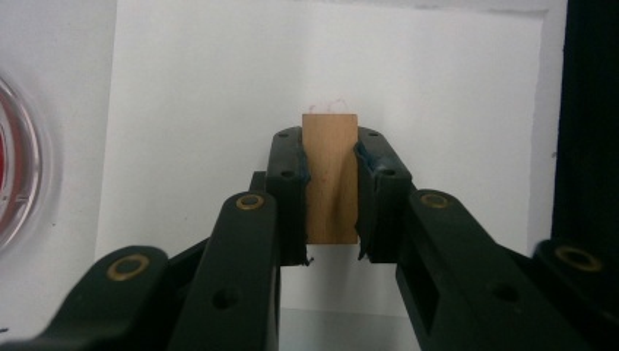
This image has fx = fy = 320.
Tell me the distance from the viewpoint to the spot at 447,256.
Relative to the camera, the spot at 447,256 sits at a depth of 2.3 inches.
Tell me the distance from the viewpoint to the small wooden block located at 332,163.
Relative to the camera, the small wooden block located at 332,163 sits at a depth of 3.8 inches.
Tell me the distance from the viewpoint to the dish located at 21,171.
Relative to the camera, the dish located at 21,171 sits at a depth of 4.0 inches.
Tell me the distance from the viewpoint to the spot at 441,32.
Relative to the camera, the spot at 441,32 sits at a depth of 4.3 inches.
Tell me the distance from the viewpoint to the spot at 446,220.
Relative to the camera, the spot at 446,220 sits at a depth of 2.8 inches.
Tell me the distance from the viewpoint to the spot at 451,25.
Relative to the camera, the spot at 451,25 sits at a depth of 4.3 inches.
